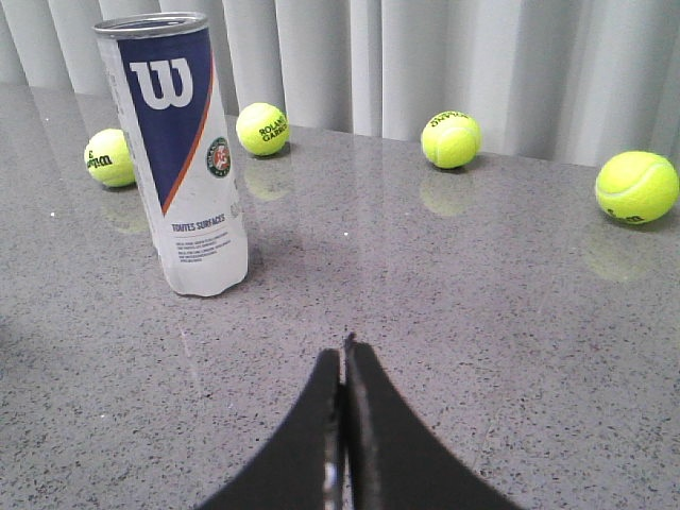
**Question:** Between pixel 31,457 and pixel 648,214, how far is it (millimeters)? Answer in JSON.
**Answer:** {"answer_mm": 511}

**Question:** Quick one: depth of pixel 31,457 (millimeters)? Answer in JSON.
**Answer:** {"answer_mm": 304}

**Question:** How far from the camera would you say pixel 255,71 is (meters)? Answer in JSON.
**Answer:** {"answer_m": 0.822}

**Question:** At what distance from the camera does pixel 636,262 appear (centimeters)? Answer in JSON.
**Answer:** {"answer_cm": 44.7}

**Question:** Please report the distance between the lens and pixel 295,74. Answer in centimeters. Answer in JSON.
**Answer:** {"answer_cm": 77.9}

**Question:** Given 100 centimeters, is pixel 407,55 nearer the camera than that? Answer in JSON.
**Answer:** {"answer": true}

